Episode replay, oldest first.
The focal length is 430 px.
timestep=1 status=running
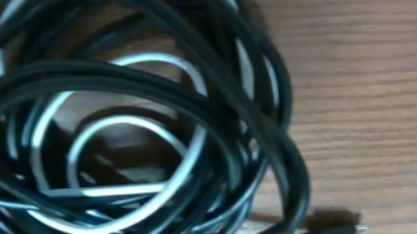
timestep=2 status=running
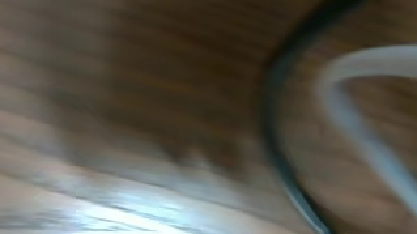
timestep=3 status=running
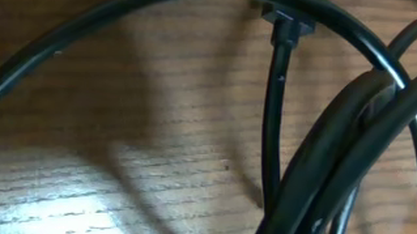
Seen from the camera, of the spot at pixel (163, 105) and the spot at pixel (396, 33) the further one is the spot at pixel (396, 33).
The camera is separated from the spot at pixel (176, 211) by thirteen centimetres.
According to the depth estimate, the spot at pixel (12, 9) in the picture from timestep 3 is ten centimetres from the camera.
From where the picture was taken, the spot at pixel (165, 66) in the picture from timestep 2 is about twelve centimetres away.
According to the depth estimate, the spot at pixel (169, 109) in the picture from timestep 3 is twelve centimetres from the camera.
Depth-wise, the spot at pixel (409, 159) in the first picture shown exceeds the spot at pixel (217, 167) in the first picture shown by five centimetres.
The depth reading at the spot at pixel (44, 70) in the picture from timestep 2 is eleven centimetres.
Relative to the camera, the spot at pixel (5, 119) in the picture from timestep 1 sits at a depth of thirteen centimetres.
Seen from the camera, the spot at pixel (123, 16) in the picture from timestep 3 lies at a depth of eleven centimetres.
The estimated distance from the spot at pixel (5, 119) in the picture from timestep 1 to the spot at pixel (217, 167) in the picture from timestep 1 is seven centimetres.
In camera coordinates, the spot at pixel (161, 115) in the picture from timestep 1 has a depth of sixteen centimetres.
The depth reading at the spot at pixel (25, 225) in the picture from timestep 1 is thirteen centimetres.
